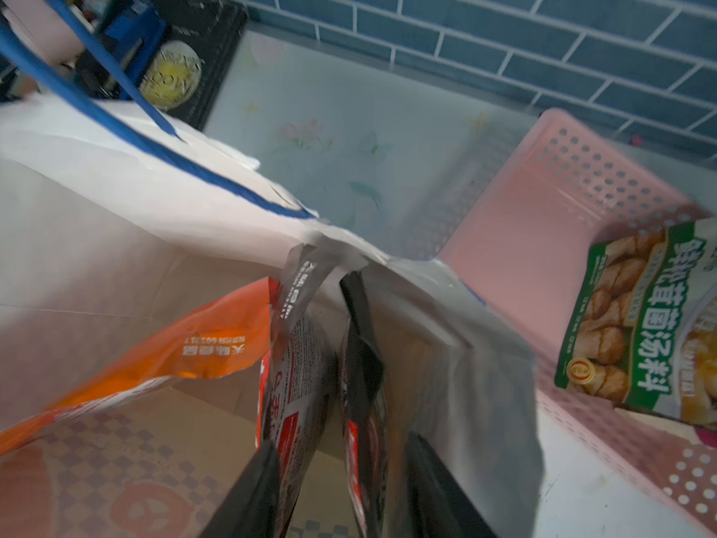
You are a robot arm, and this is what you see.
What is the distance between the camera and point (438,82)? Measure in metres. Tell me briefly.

Measured from the camera, point (438,82) is 0.472 m away.

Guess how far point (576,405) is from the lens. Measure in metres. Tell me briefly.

The distance from the camera to point (576,405) is 0.374 m.

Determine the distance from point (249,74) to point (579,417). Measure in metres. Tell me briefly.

Measured in 3D, the distance from point (249,74) to point (579,417) is 0.619 m.

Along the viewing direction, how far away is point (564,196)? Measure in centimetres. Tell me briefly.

From where the picture was taken, point (564,196) is about 42.7 cm away.

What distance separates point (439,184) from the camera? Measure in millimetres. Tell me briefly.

The camera sees point (439,184) at a depth of 431 mm.

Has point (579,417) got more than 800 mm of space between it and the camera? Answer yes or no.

No

